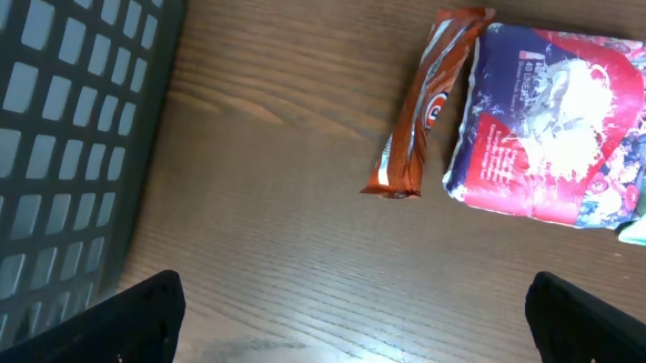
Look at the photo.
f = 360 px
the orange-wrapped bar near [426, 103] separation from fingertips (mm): 220
